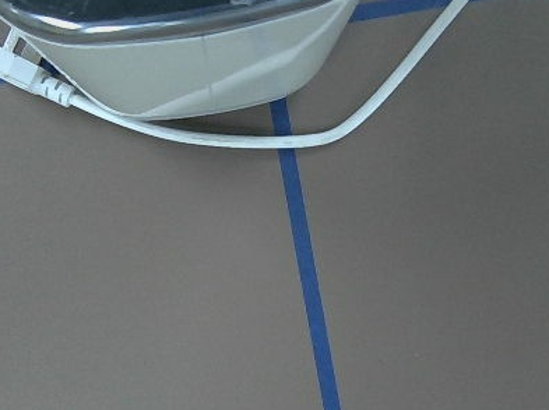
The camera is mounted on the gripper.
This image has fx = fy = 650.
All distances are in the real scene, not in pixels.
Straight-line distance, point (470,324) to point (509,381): 4.2 cm.
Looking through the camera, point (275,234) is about 38.9 cm away.
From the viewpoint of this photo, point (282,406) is 38.6 cm away.
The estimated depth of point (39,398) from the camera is 37.7 cm.
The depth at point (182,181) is 38.7 cm.
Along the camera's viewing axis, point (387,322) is 39.2 cm out.
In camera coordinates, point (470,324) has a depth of 39.5 cm.
